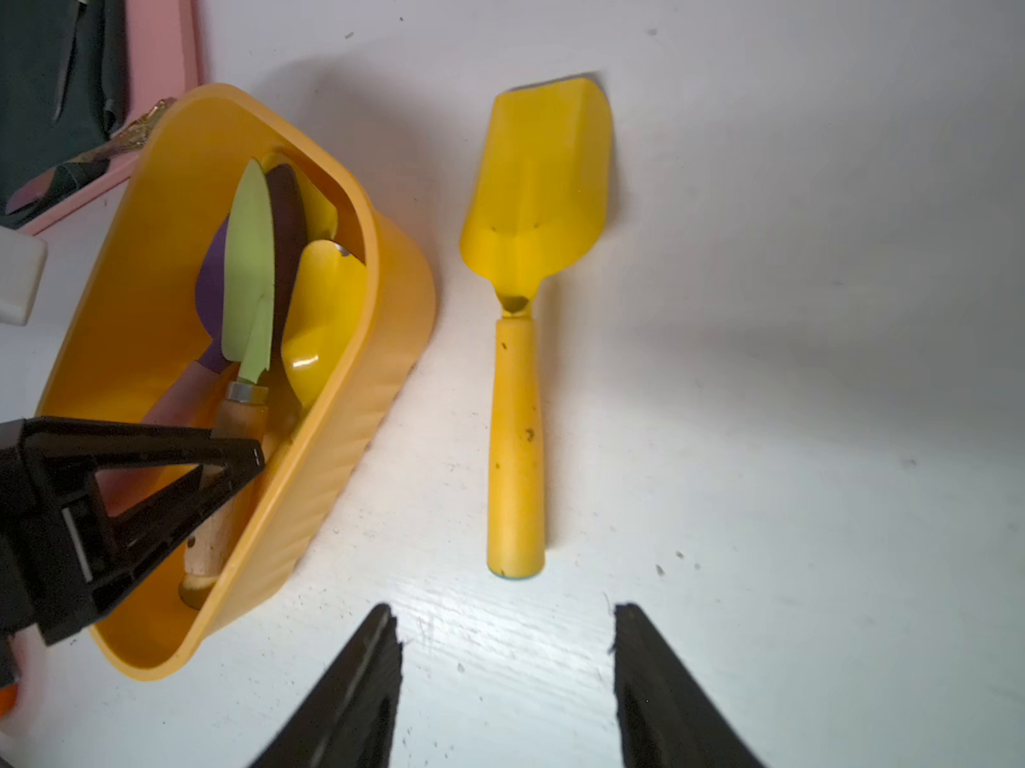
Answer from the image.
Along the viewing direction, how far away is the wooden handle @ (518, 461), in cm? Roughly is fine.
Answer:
17 centimeters
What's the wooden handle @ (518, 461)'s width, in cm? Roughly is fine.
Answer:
2 centimeters
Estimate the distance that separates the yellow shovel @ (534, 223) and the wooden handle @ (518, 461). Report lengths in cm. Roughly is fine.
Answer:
9 centimeters
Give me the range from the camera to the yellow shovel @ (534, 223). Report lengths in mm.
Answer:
170 millimeters
